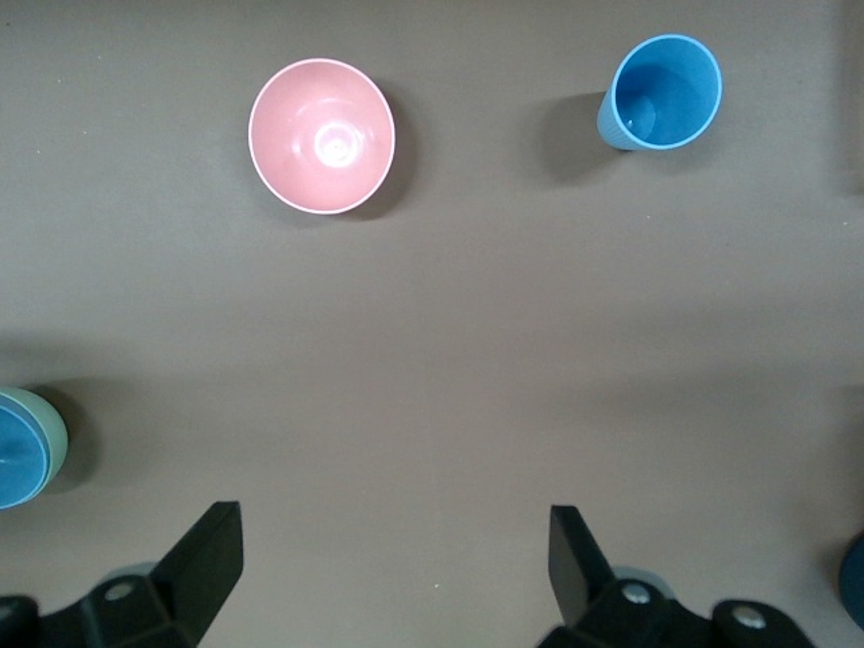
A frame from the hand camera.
Taking the blue cup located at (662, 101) as the fixed target, in which direction, right or left, must the pink bowl located at (321, 131) travel within the frame? Answer: right
Compared with 90 mm, is the pink bowl located at (321, 131) wider? Yes or no? Answer: yes
